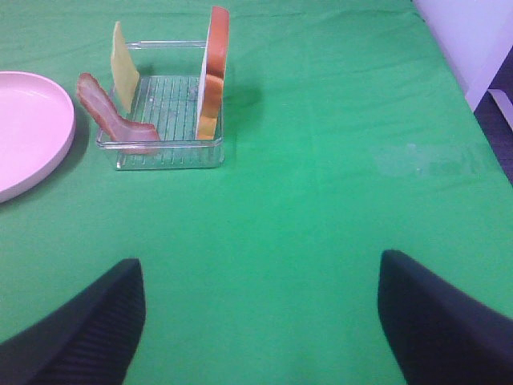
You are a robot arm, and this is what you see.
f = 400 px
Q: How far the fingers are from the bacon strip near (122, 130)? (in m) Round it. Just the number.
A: 0.39
